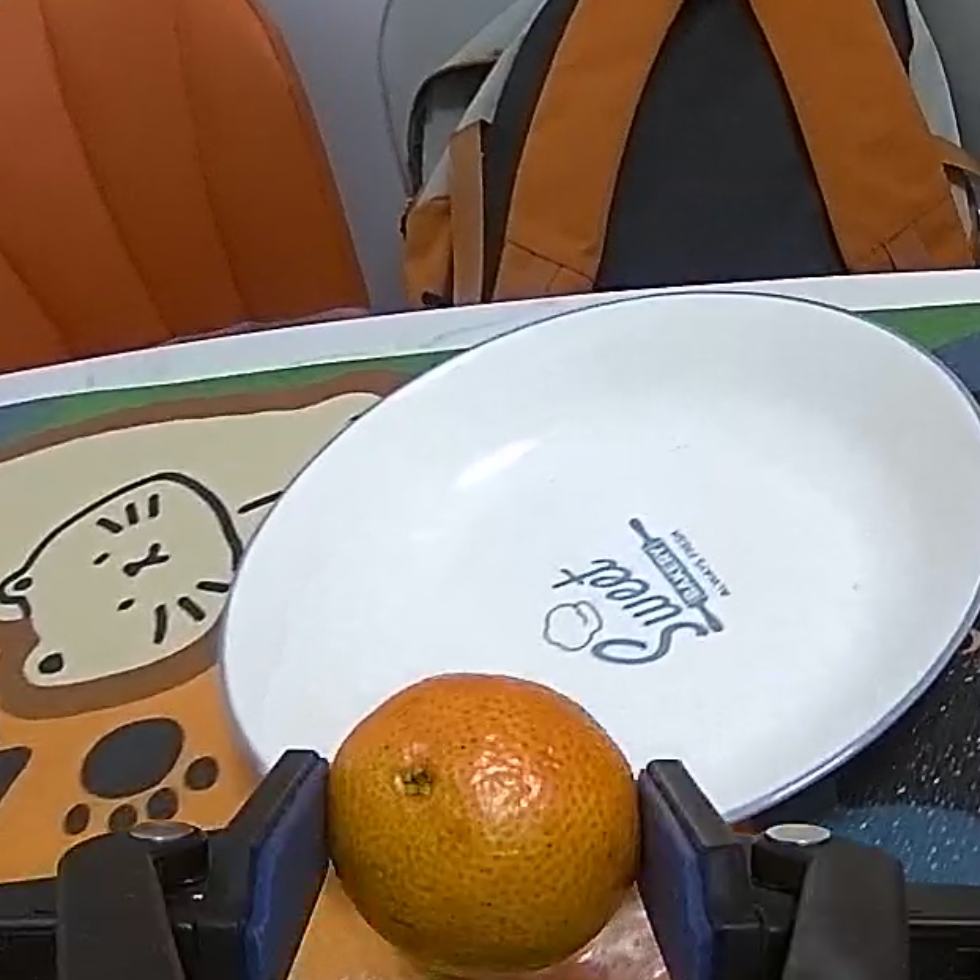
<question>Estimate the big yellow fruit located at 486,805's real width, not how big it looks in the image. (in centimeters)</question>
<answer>Approximately 3.4 centimeters.</answer>
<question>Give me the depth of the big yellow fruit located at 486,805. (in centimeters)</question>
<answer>Approximately 12.1 centimeters.</answer>
